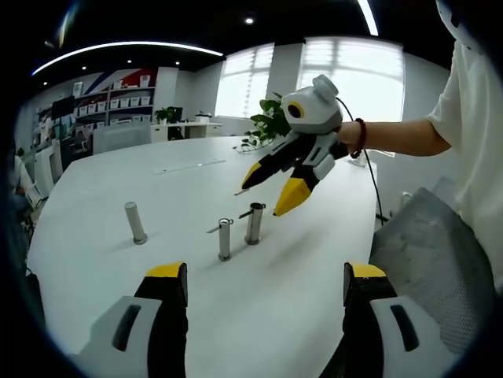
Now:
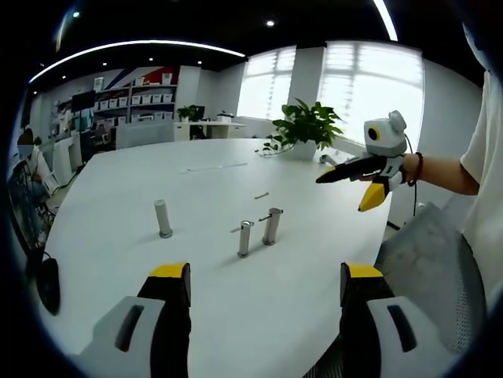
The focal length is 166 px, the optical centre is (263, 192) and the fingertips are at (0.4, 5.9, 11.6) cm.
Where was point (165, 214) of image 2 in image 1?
[138, 217]
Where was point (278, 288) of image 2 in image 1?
[267, 293]
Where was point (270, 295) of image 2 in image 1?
[259, 301]
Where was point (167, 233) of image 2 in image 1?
[141, 238]
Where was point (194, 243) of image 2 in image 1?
[171, 247]
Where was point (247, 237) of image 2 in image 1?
[227, 237]
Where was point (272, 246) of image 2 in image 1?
[256, 245]
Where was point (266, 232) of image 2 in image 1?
[248, 230]
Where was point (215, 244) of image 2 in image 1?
[193, 247]
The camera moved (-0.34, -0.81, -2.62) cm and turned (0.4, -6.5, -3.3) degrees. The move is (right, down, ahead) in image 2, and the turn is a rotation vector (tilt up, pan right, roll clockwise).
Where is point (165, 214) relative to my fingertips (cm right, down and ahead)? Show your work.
In image 1: (138, 217)
Lens distortion: too large to triangulate
Depth by eye ≈ 23.6 cm
Right of the camera ≈ -15.9 cm
Down from the camera ≈ 3.6 cm
From the fingertips = (right, down, depth) - fingertips = (-15.9, 3.6, 23.6) - (0.4, 5.9, 11.6) = (-16.3, -2.3, 12.0) cm
Between the fingers? no
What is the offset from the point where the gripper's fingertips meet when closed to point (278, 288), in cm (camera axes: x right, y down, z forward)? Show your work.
In image 1: (267, 293)
Lens distortion: too large to triangulate
Depth by eye ≈ 20.0 cm
Right of the camera ≈ 2.1 cm
Down from the camera ≈ 13.2 cm
From the fingertips = (right, down, depth) - fingertips = (2.1, 13.2, 20.0) - (0.4, 5.9, 11.6) = (1.7, 7.3, 8.4) cm
Between the fingers? no
